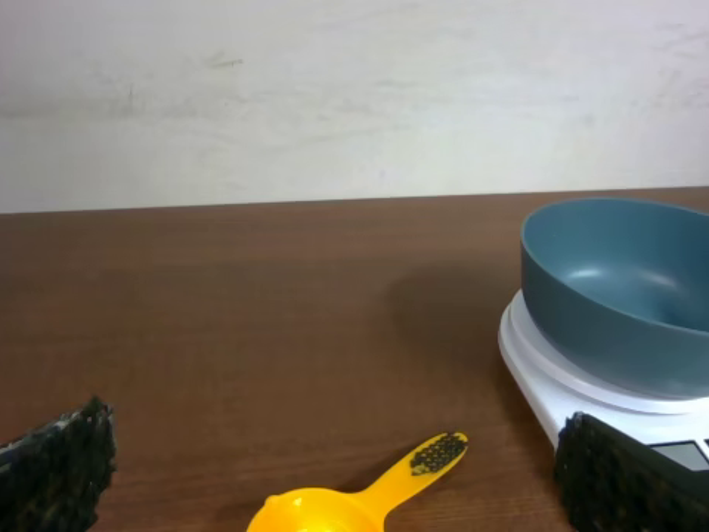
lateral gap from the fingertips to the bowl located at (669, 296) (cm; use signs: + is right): 24
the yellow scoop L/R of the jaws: left
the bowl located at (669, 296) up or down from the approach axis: down
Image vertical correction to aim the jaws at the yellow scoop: down
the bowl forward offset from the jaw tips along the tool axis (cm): 24
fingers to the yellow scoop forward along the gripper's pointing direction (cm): 8
